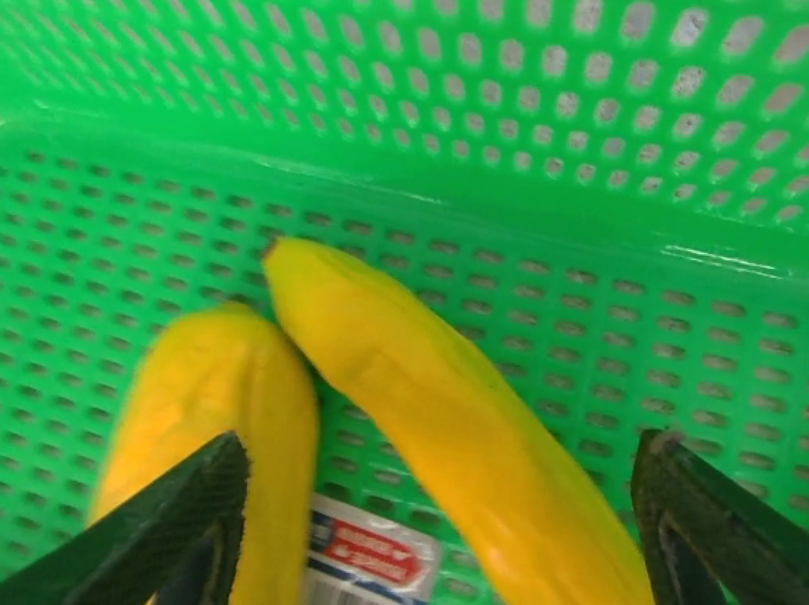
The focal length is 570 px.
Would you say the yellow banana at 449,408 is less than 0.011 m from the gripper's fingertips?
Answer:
nope
